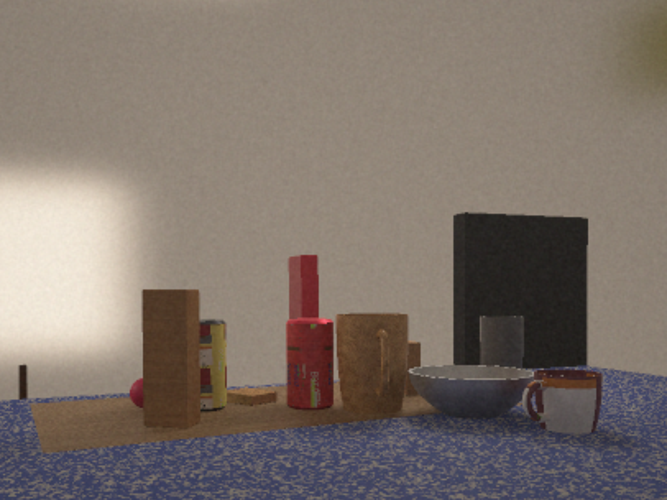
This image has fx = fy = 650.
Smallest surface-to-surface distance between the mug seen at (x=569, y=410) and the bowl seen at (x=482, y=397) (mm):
10
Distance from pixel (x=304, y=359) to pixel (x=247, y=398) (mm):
110
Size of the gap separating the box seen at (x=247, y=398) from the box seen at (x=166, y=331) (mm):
125
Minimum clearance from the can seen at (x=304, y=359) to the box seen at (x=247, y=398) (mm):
31
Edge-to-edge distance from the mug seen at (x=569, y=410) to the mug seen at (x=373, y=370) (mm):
160
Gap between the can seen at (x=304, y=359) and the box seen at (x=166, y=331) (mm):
141
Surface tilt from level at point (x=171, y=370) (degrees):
90
